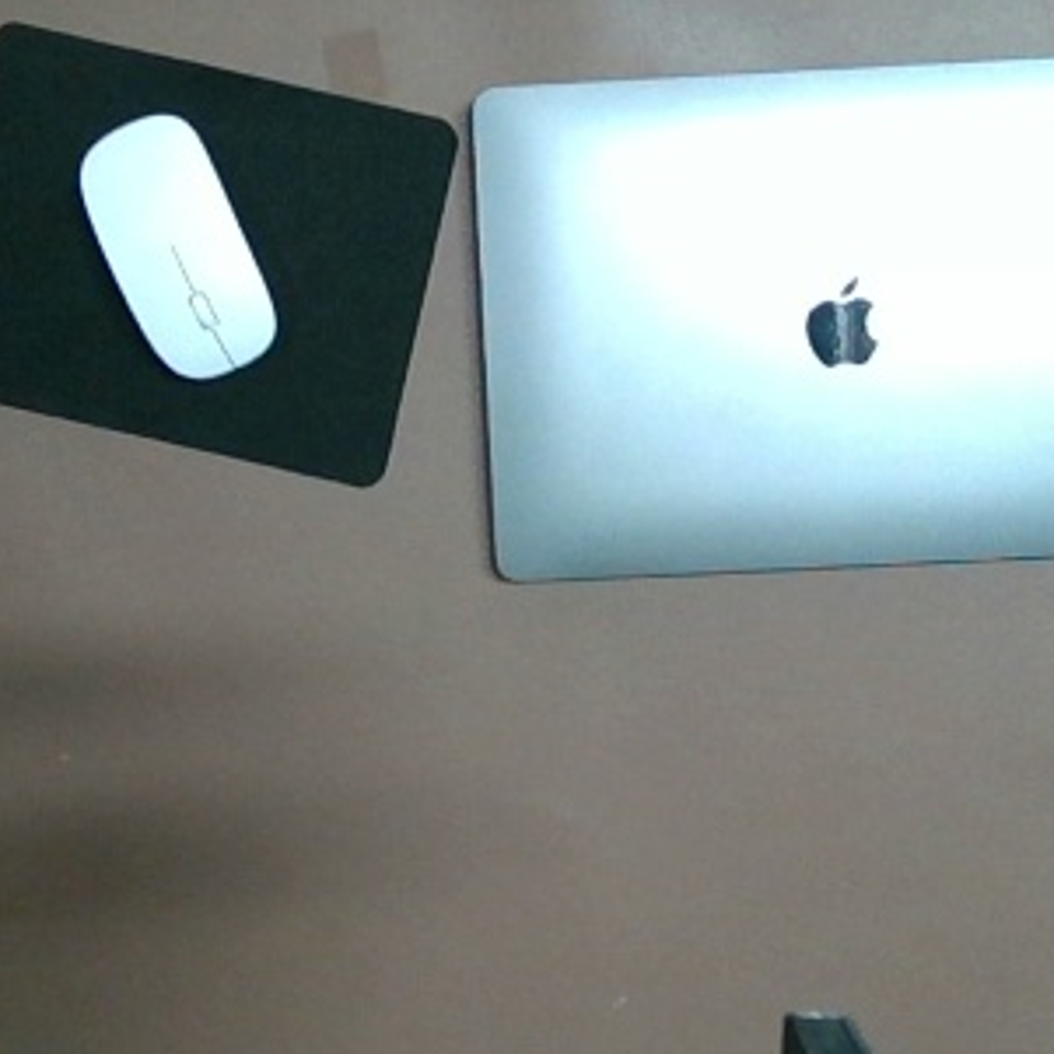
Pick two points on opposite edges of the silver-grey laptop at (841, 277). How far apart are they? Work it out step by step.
Real span ≈ 20.9 cm
Opposite edges: (831, 73), (856, 562)
Span in pixels = sqrt((856 - 831)^2 + (562 - 73)^2) = 490 px
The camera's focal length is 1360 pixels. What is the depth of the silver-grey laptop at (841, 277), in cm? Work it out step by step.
Distance from the camera = focal length * real span / span in pixels = 1360 * 20.9 / 490 = 58.0 cm
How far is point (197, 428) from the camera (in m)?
0.60
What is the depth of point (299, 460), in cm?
60.3
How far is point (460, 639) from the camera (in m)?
0.61
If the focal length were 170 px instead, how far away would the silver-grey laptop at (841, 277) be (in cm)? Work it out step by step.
Distance from the camera = focal length * real span / span in pixels = 170 * 20.9 / 490 = 7.3 cm
